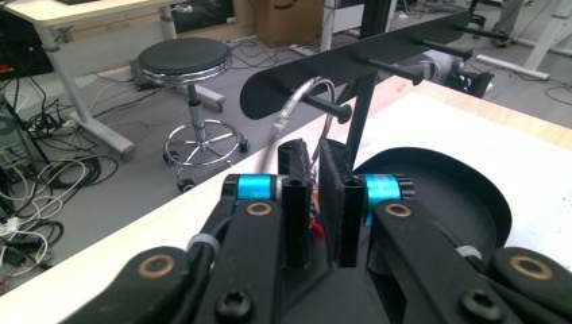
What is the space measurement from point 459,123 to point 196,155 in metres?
1.115

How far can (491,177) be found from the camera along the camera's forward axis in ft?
1.223

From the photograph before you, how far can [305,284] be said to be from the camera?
0.261 metres

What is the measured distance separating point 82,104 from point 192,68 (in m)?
0.845

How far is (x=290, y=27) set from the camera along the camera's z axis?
2.387 meters

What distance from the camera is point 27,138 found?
118.9cm

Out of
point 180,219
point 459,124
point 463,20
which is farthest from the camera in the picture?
point 459,124

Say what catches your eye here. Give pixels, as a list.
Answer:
- ring (297, 101)

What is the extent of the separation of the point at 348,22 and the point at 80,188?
1.882 meters

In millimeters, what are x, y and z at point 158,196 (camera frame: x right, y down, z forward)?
(-515, 139, 1177)

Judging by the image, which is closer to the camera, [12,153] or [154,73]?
[154,73]

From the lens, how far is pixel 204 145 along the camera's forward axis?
4.136ft

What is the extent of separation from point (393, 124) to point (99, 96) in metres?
1.891

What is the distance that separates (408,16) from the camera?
10.233ft

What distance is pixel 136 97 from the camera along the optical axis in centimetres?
177.1

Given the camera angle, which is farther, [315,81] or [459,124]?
[459,124]

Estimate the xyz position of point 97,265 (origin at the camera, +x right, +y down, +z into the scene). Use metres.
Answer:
(-0.188, 0.103, 0.290)

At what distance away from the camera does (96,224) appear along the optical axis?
1.072 m
